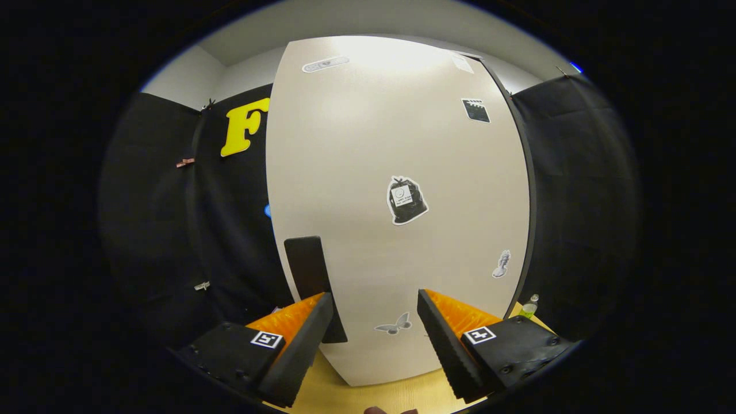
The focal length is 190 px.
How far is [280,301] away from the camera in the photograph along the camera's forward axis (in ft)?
2.31

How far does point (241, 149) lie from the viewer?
67.7 cm

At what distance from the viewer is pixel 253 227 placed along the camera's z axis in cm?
68.8

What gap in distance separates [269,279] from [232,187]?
0.50 m

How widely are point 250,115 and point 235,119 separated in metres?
0.10

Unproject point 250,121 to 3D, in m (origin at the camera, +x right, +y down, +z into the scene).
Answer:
(-0.600, -0.530, 0.675)

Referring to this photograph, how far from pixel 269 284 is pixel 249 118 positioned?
3.021ft

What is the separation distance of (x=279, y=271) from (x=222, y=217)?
38.4 cm

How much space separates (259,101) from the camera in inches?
26.54

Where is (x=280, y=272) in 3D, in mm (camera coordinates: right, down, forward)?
(-392, 286, 704)

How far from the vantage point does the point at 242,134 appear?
0.67 m

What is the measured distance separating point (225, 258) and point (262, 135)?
67.2 cm

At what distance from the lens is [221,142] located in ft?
2.15

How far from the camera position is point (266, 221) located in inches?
27.48

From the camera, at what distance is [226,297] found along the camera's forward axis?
0.64 meters

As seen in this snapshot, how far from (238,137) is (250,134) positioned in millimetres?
69

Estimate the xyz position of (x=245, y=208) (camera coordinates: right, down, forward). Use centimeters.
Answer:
(-54.3, -3.0, 68.3)

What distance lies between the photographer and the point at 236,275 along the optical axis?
0.67 m
